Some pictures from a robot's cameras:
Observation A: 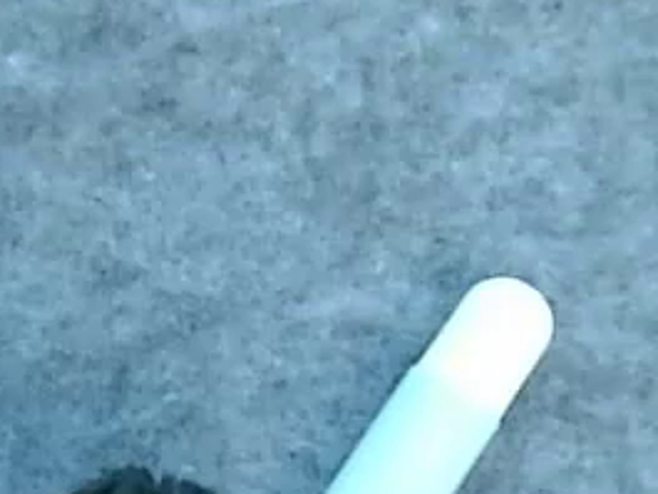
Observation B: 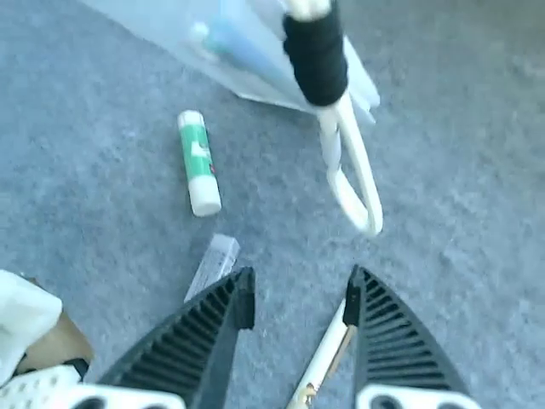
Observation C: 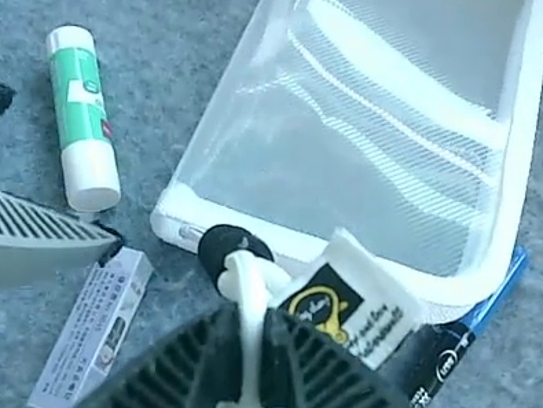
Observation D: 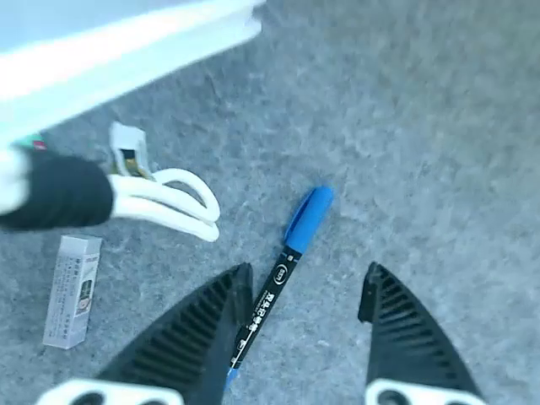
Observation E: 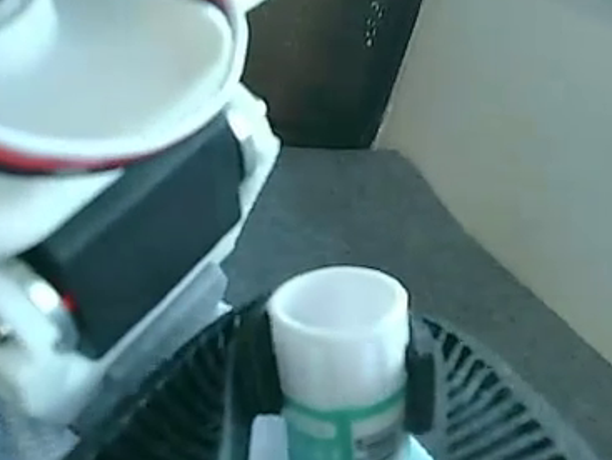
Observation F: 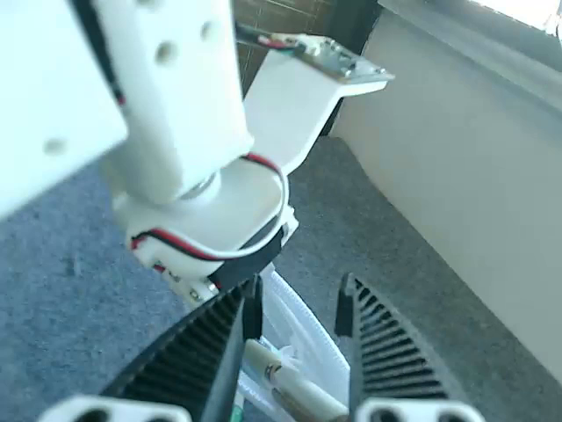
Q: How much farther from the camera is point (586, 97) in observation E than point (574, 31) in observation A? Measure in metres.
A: 0.381
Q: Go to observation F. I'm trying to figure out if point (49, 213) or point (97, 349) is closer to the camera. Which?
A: point (97, 349)
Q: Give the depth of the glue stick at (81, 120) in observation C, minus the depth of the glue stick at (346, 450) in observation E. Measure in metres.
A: 0.133
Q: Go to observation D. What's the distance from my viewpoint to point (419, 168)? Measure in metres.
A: 0.228
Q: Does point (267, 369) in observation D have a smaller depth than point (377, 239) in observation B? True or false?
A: True
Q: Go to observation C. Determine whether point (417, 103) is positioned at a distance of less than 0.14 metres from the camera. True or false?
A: False
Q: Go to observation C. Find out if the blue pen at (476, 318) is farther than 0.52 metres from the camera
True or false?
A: False
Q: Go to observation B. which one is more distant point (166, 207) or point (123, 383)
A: point (166, 207)
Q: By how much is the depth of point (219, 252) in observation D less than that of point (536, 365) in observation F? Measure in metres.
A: 0.225
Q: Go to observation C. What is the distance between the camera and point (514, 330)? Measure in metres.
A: 0.226
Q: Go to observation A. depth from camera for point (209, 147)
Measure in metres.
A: 0.142
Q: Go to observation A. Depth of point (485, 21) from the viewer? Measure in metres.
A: 0.146
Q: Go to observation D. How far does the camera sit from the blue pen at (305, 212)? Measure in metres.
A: 0.217
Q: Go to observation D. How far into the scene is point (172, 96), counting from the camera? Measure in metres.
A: 0.225
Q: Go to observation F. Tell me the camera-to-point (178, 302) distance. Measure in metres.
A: 0.383
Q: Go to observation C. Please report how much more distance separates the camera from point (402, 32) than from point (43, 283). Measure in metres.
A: 0.054
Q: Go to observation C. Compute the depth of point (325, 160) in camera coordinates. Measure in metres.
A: 0.259
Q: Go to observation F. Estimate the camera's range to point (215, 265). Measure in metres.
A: 0.126
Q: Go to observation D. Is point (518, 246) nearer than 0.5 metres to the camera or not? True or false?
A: True
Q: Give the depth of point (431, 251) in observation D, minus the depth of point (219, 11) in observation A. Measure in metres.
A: 0.081
